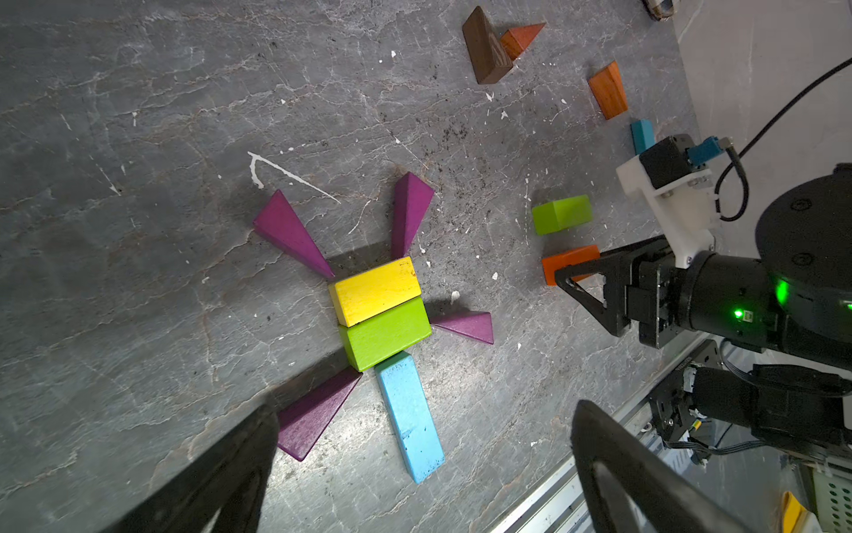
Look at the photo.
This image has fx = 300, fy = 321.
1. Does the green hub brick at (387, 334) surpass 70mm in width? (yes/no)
No
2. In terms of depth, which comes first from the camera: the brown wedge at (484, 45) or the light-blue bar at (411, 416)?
The light-blue bar
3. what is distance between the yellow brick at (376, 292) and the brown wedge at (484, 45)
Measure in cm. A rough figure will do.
25cm
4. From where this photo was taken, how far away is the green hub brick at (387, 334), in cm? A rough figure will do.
21cm
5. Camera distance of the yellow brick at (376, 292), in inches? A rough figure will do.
8in
